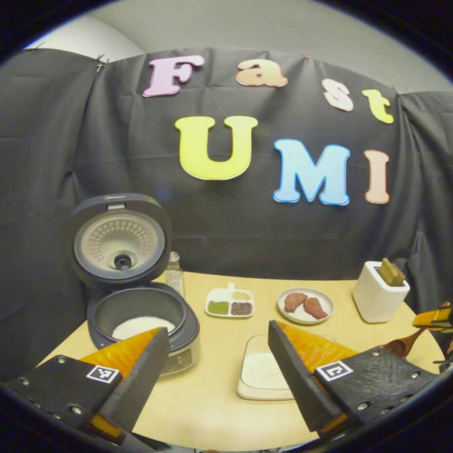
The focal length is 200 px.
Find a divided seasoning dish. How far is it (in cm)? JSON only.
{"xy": [229, 301], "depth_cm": 69.8}
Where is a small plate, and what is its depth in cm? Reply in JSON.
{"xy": [299, 316], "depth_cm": 60.5}
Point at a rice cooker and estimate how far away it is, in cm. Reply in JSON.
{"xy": [119, 225], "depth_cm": 40.3}
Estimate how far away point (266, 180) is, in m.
0.849
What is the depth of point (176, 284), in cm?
61.7
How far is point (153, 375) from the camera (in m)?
0.092
